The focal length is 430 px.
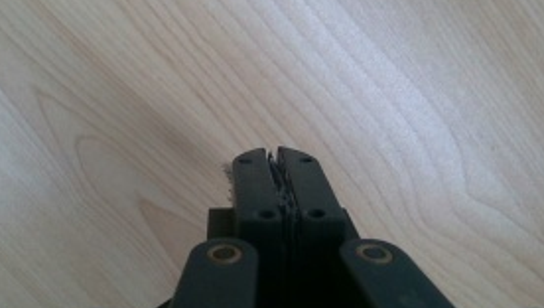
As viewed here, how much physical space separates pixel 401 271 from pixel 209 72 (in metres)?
0.149

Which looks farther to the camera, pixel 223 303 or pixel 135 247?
pixel 135 247

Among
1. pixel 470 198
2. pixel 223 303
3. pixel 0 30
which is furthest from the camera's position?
pixel 470 198

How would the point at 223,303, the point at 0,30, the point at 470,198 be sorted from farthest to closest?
the point at 470,198 → the point at 0,30 → the point at 223,303

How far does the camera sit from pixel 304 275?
8.2 centimetres

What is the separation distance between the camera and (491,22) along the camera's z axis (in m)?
0.202

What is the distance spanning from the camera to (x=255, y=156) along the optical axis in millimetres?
118

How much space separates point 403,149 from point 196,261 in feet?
0.520

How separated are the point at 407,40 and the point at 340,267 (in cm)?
15.4

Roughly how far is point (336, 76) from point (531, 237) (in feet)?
0.409

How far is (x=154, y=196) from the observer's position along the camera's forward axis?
20.5 centimetres

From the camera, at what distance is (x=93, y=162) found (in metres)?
0.201

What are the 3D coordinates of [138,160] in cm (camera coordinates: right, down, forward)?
(-6.4, 0.3, 20.2)

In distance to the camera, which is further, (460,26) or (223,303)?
(460,26)

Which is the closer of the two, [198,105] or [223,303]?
[223,303]

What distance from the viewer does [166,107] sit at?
199 millimetres

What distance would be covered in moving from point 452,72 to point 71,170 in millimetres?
185

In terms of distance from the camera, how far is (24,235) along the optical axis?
0.204 m

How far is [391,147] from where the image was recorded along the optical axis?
20.8 cm

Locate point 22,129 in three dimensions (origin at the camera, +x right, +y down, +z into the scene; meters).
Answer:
(-0.120, -0.012, 0.196)

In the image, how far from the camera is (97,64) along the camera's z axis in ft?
0.637

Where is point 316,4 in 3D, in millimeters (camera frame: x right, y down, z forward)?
(20, -67, 196)

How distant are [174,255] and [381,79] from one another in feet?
0.428
